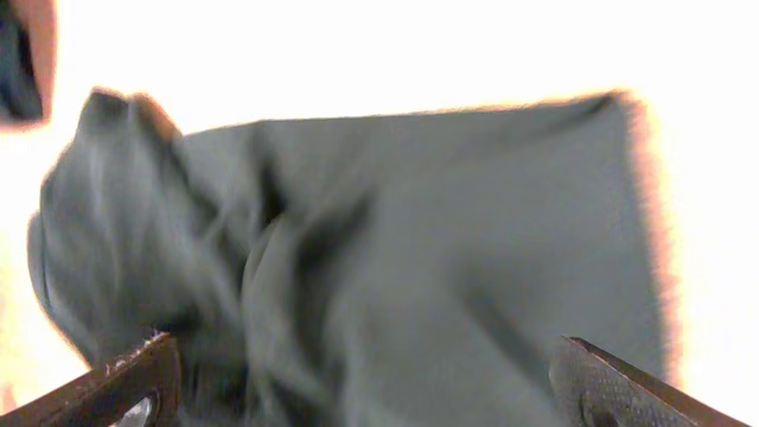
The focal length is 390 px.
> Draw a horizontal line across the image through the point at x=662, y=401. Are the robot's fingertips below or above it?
above
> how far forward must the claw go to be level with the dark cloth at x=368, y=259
8.4 centimeters
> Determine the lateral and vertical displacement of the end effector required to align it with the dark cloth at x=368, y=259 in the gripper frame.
left by 0.4 centimeters; down by 2.4 centimeters
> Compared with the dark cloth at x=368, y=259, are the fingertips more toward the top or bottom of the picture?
bottom
